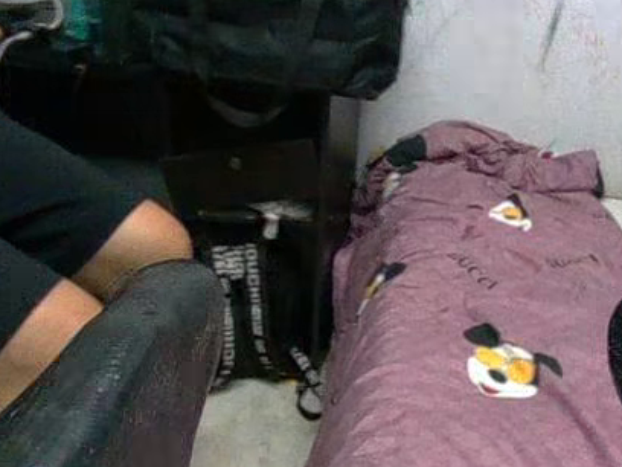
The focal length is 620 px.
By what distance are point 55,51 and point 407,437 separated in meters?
0.882

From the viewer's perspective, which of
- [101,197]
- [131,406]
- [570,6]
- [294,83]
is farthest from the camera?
[570,6]

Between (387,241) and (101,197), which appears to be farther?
(387,241)

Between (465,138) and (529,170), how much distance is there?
15.2 cm

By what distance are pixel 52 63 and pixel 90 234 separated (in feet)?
1.568

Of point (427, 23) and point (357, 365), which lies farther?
point (427, 23)

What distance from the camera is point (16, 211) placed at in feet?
2.416

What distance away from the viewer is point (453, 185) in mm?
1200

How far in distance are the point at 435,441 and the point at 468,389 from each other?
10.6 cm

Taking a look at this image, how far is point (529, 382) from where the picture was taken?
0.691 metres

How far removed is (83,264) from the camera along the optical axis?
766mm

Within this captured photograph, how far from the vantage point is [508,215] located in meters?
1.088

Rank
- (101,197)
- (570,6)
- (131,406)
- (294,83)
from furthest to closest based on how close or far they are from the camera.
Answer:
(570,6) > (294,83) > (101,197) > (131,406)

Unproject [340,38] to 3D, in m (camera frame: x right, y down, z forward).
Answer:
(0.048, -0.300, 0.971)

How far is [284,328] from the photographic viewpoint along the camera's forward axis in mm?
1263

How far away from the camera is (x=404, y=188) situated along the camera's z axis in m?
1.231

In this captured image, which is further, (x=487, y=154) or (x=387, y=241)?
(x=487, y=154)

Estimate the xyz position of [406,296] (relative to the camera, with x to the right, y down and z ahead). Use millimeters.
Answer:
(136, 90, 869)

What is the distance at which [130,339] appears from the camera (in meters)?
0.074

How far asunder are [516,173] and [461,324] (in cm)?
56.9

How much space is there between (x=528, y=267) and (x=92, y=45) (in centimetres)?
86.3

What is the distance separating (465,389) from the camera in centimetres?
68.2

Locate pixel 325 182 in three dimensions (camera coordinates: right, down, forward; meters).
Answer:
(0.028, -0.091, 1.125)
